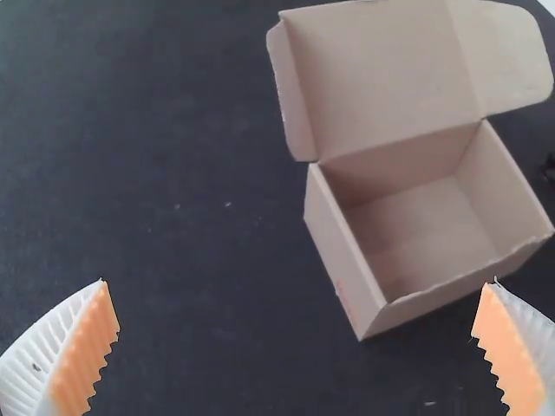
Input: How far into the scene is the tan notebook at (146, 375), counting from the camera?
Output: not found
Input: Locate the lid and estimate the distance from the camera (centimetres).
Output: (386, 78), 36.6 cm
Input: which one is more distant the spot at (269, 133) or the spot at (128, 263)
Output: the spot at (269, 133)
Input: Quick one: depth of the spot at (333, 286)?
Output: ~41.3 cm
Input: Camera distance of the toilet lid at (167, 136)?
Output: not in this picture
